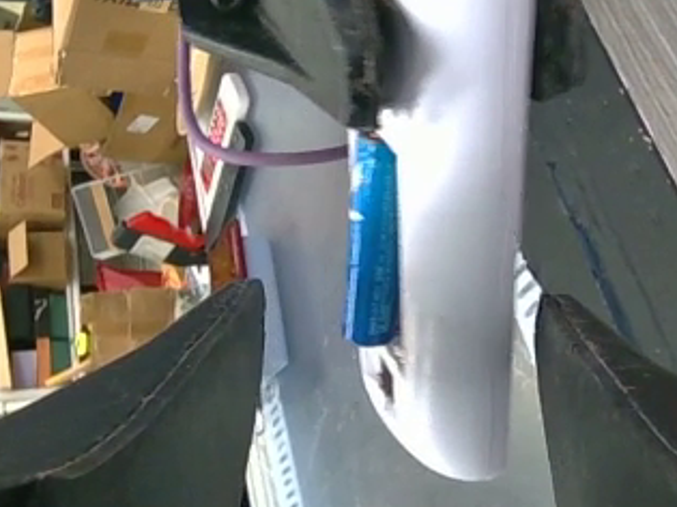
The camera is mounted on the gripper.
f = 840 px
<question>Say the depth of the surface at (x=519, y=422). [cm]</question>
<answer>Somewhere near 44.4 centimetres.</answer>
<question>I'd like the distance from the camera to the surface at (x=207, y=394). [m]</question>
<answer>I'd estimate 0.110 metres.</answer>
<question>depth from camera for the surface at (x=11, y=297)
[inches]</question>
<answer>137.5 inches.</answer>
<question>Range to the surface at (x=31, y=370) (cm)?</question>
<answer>Somewhere near 340.2 centimetres.</answer>
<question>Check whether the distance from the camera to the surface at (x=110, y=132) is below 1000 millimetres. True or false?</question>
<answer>False.</answer>
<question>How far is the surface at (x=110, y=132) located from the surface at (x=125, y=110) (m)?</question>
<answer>Looks like 0.139 metres.</answer>
